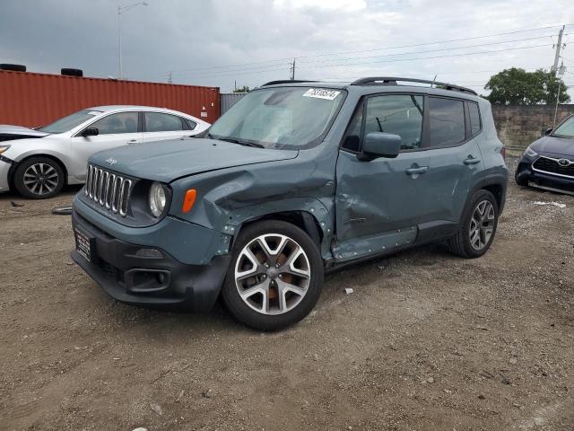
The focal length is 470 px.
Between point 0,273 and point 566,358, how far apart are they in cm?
465

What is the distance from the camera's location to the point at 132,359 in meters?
2.96

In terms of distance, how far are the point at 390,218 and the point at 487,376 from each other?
1.48 m

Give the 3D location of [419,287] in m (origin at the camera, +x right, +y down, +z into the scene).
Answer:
(1.21, 0.66, 4.32)

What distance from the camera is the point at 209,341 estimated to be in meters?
3.18

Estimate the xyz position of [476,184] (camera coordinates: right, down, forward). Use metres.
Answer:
(1.93, -0.31, 4.81)

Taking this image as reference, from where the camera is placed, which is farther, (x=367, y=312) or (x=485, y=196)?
(x=485, y=196)

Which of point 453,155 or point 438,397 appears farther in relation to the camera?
point 453,155

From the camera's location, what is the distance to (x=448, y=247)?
16.8ft

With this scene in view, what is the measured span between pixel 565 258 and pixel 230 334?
413cm

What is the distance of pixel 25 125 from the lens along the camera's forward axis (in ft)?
42.7

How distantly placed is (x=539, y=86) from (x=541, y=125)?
36.8 m

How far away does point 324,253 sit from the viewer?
3.56m

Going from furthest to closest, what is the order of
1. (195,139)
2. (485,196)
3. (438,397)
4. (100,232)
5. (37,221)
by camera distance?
(37,221), (485,196), (195,139), (100,232), (438,397)

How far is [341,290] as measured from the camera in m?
4.15

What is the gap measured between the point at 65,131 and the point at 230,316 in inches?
242

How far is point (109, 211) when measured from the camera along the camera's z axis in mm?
3258

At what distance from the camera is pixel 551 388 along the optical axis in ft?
9.27

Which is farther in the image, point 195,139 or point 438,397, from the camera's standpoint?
point 195,139

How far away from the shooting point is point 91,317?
3.48 meters

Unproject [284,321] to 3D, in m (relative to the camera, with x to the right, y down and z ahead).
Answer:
(-0.02, 0.74, 3.30)

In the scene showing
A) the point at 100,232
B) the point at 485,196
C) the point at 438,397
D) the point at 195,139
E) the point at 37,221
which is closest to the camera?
the point at 438,397

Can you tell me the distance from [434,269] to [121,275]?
10.2 feet
